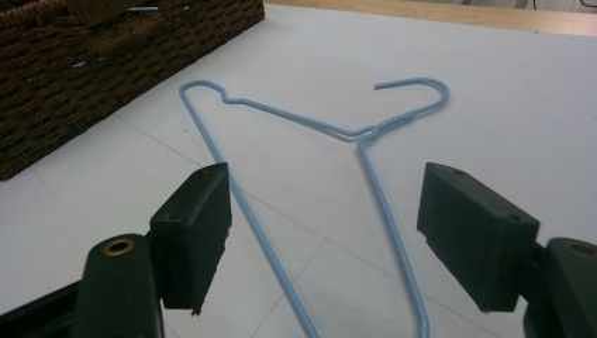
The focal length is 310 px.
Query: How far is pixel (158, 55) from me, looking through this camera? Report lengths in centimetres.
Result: The depth is 35.1 cm.
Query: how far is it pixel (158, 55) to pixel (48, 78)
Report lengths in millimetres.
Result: ~109 mm
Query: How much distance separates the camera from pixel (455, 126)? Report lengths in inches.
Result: 9.1 in.
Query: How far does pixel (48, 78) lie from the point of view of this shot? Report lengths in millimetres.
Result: I'd estimate 283 mm.
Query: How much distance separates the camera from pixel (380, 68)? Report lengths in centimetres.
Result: It's roughly 30.2 cm from the lens.
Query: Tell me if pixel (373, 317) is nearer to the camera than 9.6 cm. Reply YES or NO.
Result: NO.
